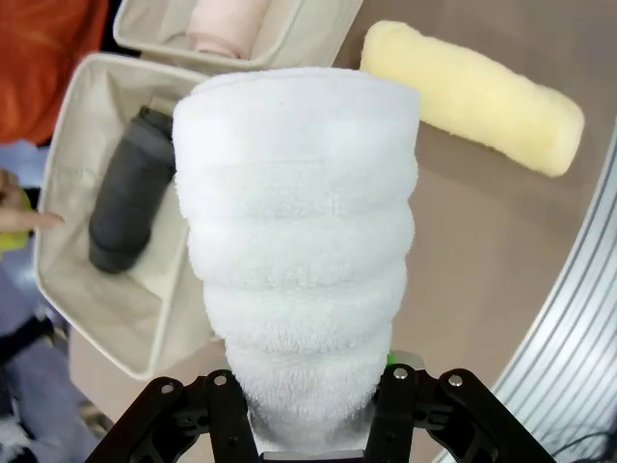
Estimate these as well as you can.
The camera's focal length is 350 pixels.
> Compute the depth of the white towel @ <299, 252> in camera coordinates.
Roughly 3.3 in from the viewpoint.
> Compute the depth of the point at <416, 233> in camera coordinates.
Roughly 13.4 in from the viewpoint.
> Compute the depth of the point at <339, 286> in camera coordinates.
Roughly 3.5 in from the viewpoint.
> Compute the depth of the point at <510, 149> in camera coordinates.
Roughly 10.3 in from the viewpoint.
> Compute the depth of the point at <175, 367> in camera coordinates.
Roughly 17.7 in from the viewpoint.
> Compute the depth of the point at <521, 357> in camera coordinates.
Roughly 17.6 in from the viewpoint.
